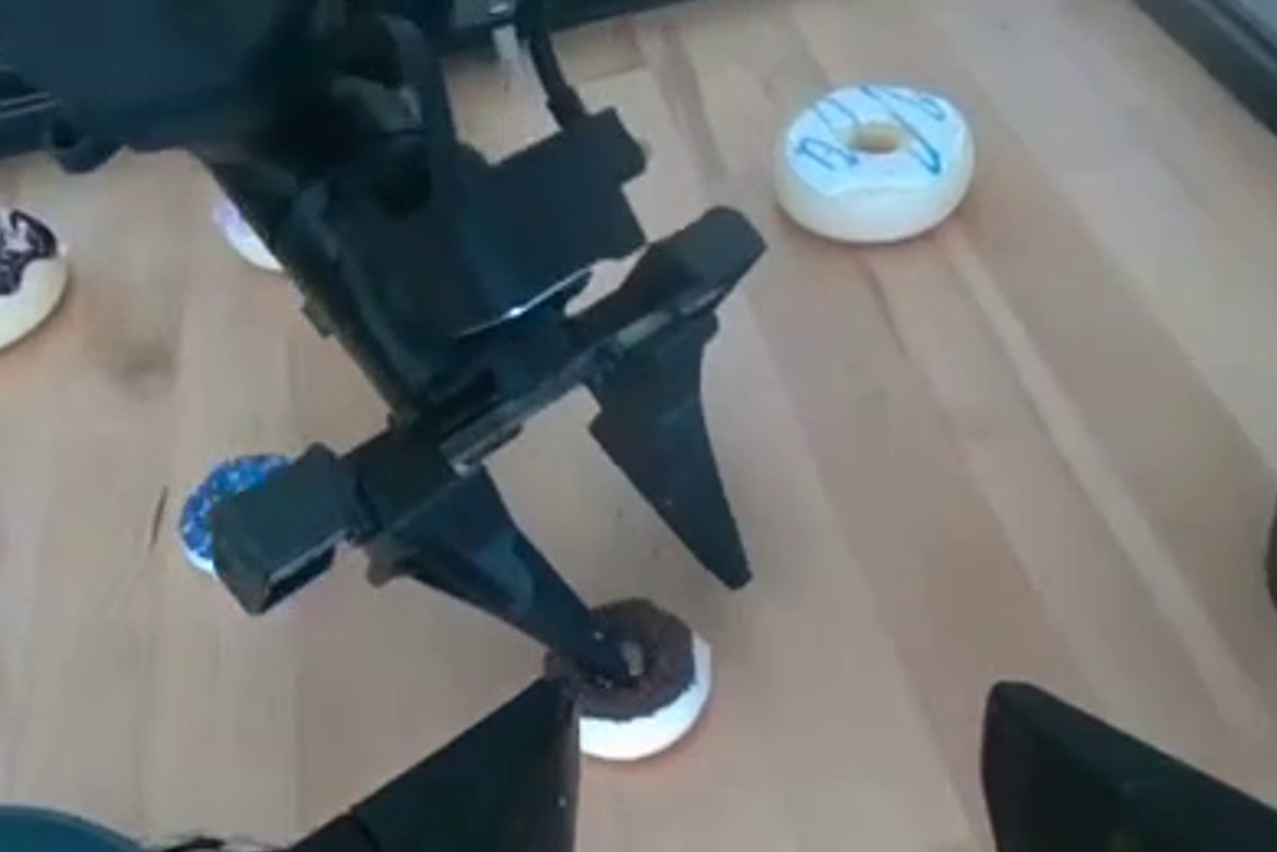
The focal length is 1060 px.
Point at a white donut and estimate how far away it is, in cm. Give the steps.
Position in the image: (875, 158)
Edge pixels: (777, 163), (974, 163)
Apparent size = 974 - 777 = 197 px
Real size ≈ 8.1 cm
Distance from the camera = focal length * real size / apparent size = 1060 * 8.1 / 197 = 43.6 cm
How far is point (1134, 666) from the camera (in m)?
0.32
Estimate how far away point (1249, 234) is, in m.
0.42
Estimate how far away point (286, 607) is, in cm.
36.6
